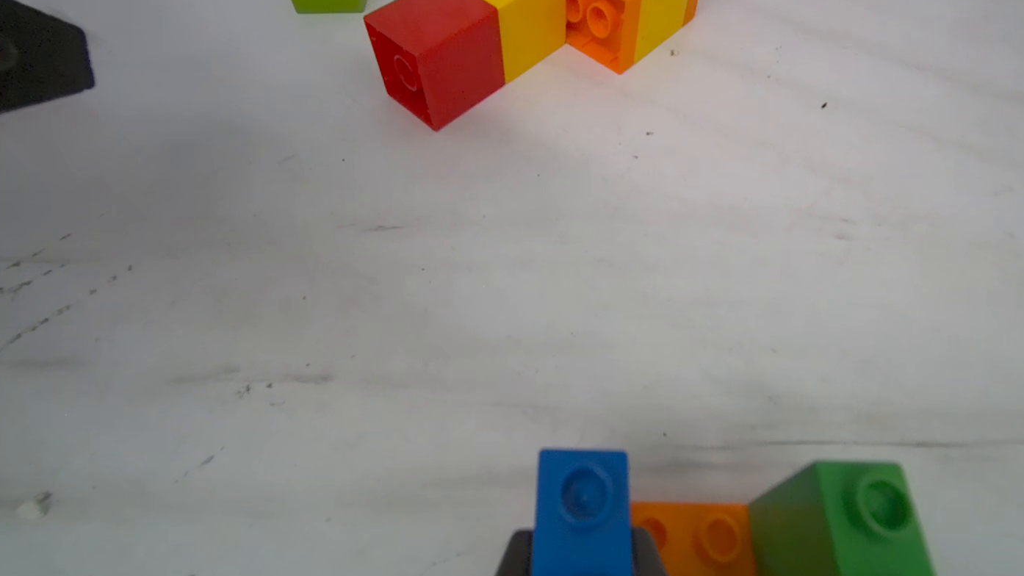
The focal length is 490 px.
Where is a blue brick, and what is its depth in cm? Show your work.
Pixel: (581, 557)
Edges: (531, 573), (632, 573)
Span in pixels = 632 − 531 = 101 px
Actual span ≈ 1.6 cm
Distance = focal length × actual span ÷ span in pixels = 490 × 1.6 ÷ 101 = 7.8 cm
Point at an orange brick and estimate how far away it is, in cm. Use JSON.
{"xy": [698, 533], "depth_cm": 10.5}
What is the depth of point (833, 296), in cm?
16.0
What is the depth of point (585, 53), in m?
0.223
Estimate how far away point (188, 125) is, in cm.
19.3
